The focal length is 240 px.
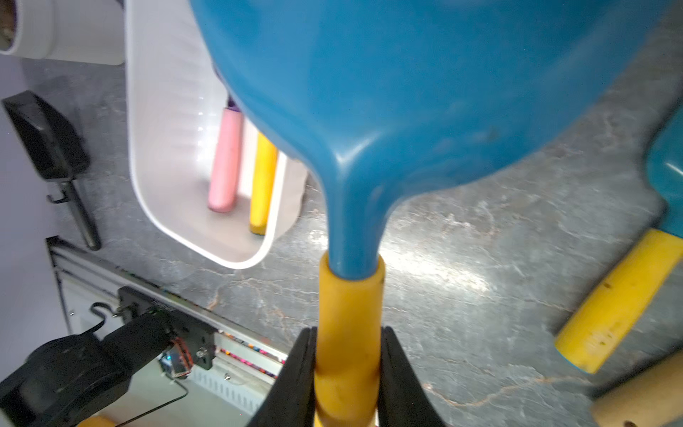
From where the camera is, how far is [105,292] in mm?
423

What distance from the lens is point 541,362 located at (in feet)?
0.664

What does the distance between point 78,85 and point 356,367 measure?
488 mm

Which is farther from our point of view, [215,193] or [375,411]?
[215,193]

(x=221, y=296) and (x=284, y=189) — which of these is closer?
(x=284, y=189)

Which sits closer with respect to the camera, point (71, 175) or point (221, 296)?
point (221, 296)

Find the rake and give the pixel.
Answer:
[406, 111]

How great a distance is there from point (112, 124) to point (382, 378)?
43.2cm

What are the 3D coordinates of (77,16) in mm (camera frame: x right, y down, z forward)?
(-249, -167, 223)

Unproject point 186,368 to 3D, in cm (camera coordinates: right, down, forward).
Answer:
(-23.9, 22.9, 36.6)

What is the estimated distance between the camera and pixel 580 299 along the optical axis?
18.3cm

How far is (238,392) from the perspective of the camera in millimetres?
349

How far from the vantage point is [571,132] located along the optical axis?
0.163 m

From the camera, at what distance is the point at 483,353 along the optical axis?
21.7 centimetres

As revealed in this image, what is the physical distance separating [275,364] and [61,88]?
473 mm

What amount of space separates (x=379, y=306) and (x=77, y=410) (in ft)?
1.289

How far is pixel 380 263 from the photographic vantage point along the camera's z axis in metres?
0.071

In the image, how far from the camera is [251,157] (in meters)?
0.251
